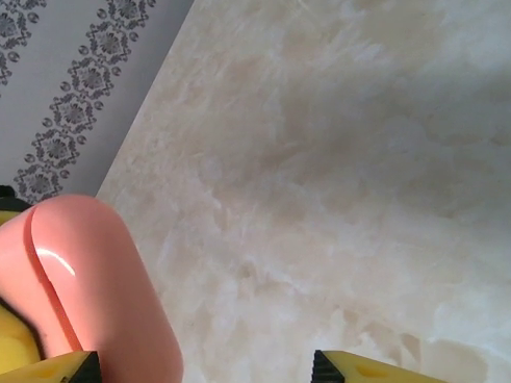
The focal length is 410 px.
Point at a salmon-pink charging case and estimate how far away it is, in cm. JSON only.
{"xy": [64, 261], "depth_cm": 8.8}
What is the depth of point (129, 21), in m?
0.622
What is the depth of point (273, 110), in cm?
36.1
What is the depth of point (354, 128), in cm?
28.3
